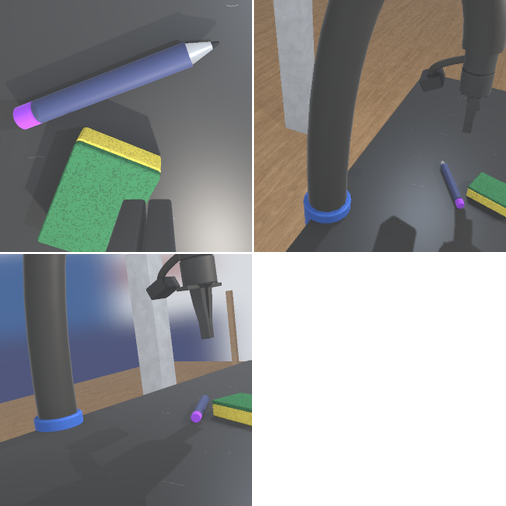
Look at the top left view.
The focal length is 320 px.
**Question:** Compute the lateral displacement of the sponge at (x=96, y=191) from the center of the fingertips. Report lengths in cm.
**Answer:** 4.5 centimetres left

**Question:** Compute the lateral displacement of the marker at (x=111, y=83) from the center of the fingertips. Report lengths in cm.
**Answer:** 3.0 centimetres left

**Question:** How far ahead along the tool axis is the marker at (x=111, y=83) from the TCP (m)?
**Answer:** 0.107 metres

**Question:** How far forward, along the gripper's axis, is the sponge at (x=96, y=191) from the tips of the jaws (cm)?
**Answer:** 9.8 centimetres

